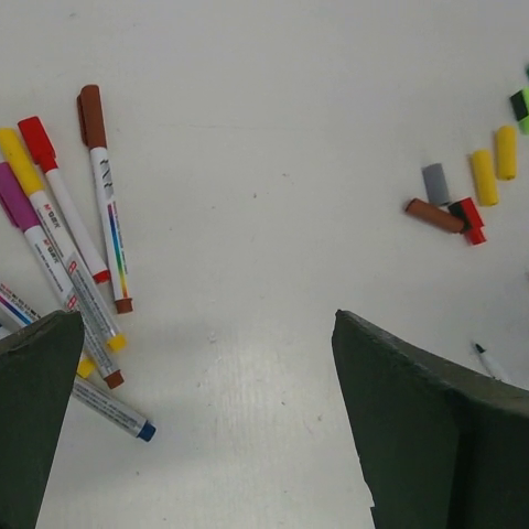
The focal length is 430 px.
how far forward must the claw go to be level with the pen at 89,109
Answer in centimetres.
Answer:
Around 15.8 centimetres.
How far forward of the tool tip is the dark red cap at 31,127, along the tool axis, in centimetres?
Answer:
Around 13.9 centimetres.
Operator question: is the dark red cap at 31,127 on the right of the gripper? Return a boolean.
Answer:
False
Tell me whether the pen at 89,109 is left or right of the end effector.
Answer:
Left.
